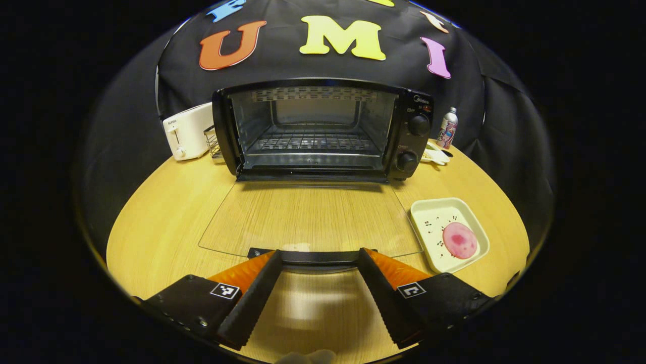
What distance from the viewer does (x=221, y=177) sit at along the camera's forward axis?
291 millimetres

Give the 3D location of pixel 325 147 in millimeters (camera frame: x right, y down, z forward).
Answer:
(7, -86, 308)

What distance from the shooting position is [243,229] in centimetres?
19.3

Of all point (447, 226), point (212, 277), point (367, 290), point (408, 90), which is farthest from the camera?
point (447, 226)

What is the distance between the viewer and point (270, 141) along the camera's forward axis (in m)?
0.324

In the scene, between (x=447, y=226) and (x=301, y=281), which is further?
(x=447, y=226)

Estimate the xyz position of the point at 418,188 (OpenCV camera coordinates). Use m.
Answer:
(0.179, 0.004, 0.264)

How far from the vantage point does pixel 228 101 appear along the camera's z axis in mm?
172

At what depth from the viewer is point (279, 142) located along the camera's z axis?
326 mm

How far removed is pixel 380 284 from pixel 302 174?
212 millimetres

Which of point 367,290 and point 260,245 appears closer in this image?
point 367,290

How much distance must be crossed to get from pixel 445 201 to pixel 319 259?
0.236 metres

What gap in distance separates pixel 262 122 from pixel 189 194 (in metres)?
0.239

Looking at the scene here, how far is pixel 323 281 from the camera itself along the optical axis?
14.2cm

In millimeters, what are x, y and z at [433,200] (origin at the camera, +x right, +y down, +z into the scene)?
(181, 26, 218)

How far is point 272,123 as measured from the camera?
0.381 meters

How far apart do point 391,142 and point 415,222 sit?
134mm

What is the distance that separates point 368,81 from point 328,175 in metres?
0.171

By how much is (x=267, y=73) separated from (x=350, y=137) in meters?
0.427

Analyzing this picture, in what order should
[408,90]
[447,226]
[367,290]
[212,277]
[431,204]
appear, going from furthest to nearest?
[431,204]
[447,226]
[408,90]
[367,290]
[212,277]

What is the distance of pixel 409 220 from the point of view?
0.206 m

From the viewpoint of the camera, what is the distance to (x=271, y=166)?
25.4 centimetres

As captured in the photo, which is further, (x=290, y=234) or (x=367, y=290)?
(x=290, y=234)
